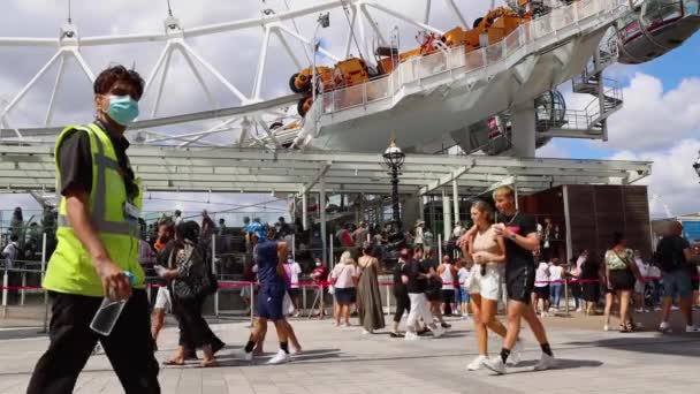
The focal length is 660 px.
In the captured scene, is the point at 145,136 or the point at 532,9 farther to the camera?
the point at 145,136

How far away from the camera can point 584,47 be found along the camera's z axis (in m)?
29.3

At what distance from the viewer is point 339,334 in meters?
12.1

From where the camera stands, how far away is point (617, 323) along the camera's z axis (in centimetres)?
1257

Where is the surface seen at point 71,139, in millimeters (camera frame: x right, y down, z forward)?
(-1244, -255, 2955)

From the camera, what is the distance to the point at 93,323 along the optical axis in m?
2.81

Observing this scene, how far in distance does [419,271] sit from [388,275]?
767cm

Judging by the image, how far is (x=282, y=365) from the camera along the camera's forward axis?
26.0 feet

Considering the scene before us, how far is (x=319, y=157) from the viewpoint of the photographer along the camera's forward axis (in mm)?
22609

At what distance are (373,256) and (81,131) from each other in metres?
9.99

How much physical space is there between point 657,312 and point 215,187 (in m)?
18.0

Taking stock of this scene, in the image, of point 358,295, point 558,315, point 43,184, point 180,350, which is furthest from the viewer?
point 43,184

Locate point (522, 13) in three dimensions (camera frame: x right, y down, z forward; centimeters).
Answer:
(777, -829, 2983)

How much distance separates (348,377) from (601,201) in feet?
67.9

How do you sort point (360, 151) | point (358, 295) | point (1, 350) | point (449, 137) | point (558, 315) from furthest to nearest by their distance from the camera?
point (449, 137) → point (360, 151) → point (558, 315) → point (358, 295) → point (1, 350)

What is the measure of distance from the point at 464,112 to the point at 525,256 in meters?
23.4

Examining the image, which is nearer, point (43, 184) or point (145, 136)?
point (43, 184)

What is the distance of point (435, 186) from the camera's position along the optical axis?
26766 mm

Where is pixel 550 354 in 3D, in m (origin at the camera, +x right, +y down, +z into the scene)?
(2.08, 1.63, 6.85)

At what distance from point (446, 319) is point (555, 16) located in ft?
55.9

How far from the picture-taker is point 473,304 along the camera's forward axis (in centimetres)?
751

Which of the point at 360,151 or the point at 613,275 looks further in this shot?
the point at 360,151

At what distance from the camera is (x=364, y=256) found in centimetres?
1257
